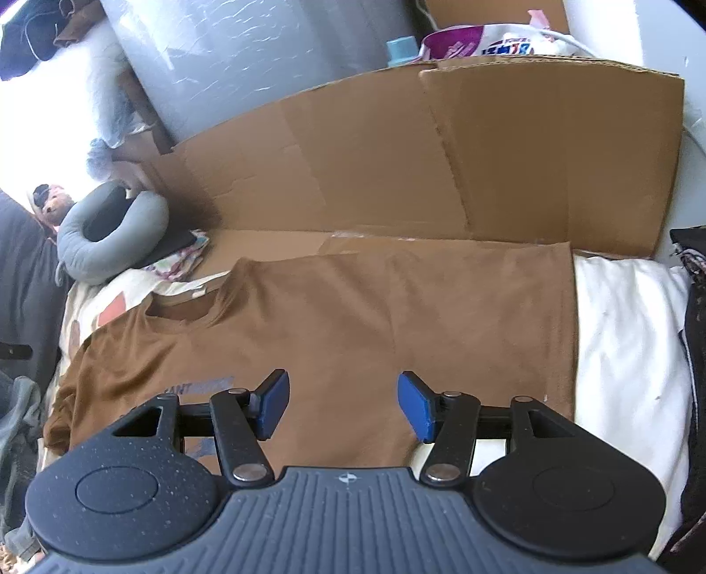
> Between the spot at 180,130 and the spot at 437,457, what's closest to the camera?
the spot at 437,457
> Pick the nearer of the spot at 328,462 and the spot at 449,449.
the spot at 449,449
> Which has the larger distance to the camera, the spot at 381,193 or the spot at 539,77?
the spot at 381,193
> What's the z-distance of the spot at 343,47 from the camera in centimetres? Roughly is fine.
about 33cm
